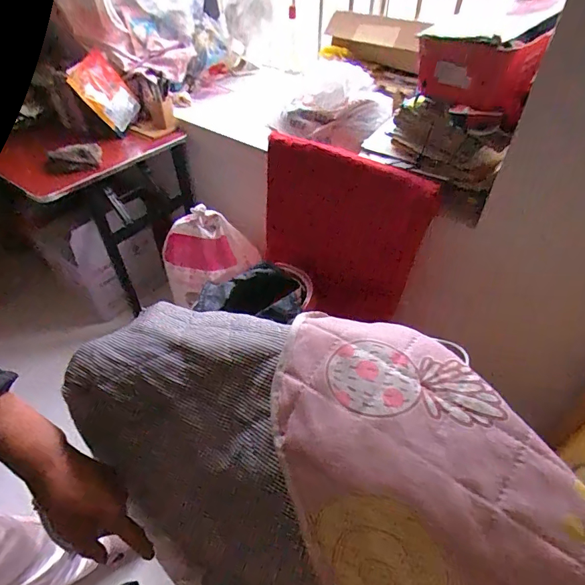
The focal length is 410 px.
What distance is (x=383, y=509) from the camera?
287 mm

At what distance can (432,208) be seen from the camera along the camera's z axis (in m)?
0.936

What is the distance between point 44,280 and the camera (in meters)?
1.458

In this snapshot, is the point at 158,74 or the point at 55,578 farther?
the point at 158,74

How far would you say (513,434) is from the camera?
293mm

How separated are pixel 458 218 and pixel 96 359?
0.820m

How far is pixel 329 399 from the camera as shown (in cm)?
32.4

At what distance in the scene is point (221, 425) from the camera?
0.375 meters

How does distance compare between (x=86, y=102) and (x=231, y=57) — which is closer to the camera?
(x=86, y=102)

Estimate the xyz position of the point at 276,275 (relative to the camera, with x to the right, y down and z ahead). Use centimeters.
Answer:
(-4.3, -4.5, 106.8)

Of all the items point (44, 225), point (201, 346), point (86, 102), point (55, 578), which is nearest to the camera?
point (201, 346)

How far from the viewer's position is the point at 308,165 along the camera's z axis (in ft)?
3.418

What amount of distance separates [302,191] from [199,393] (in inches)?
32.99

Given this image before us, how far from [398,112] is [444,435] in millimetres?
808

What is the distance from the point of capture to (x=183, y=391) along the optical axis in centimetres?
39.3

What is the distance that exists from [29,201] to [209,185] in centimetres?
60.4

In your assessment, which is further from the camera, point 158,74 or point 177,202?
point 177,202

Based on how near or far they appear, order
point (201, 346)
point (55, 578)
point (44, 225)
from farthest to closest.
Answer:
point (44, 225)
point (55, 578)
point (201, 346)

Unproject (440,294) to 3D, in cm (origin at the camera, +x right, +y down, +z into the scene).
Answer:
(41.8, 0.7, 115.1)

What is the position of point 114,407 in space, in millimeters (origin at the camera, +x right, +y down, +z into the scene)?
(-182, 117, 416)

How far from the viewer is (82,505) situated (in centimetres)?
41.0

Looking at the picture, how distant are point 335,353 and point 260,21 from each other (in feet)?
4.381

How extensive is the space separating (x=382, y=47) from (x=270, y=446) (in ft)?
3.133
